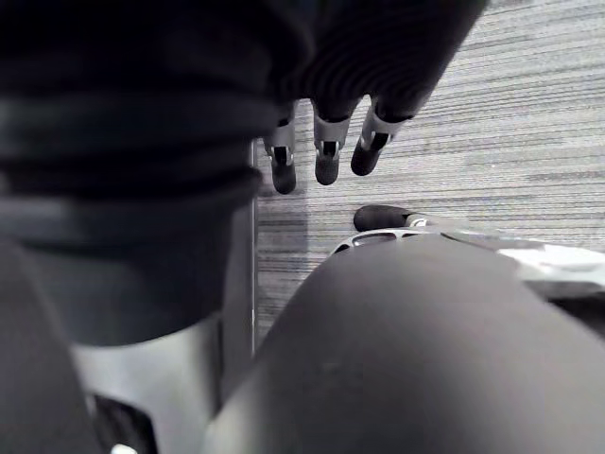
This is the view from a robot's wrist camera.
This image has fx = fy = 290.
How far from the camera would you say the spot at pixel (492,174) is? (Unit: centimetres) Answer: 58.0 cm
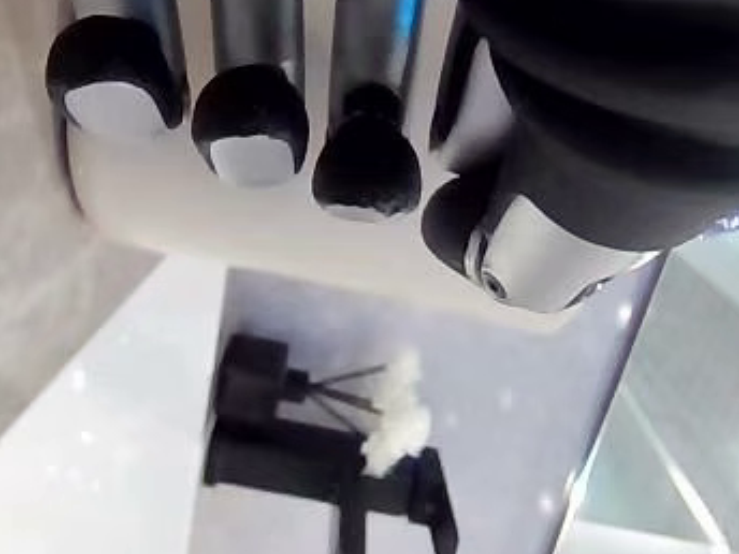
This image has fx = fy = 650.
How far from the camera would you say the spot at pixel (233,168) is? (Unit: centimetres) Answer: 10.9 cm
